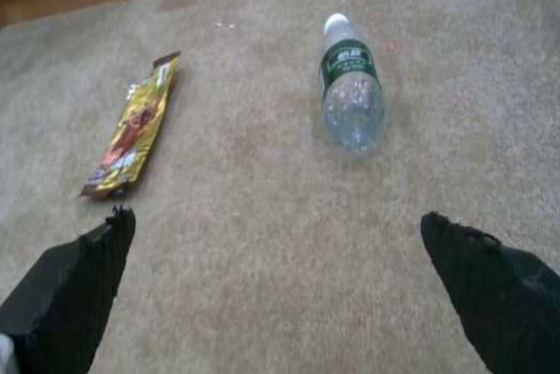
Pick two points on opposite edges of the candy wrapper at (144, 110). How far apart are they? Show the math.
True span ≈ 20.5 cm
Edges: (105, 196), (171, 53)
Apparent span = √((171 - 105)² + (196 - 53)²) = 157 px
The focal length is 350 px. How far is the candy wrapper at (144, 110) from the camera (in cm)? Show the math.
Distance from the camera = focal length · true span / apparent span = 350 · 20.5 / 157 = 45.7 cm
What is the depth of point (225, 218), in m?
0.347
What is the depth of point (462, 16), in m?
0.436
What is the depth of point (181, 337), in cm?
28.9
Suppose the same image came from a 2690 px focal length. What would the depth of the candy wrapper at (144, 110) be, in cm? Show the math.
Distance from the camera = focal length · true span / apparent span = 2690 · 20.5 / 157 = 351.2 cm
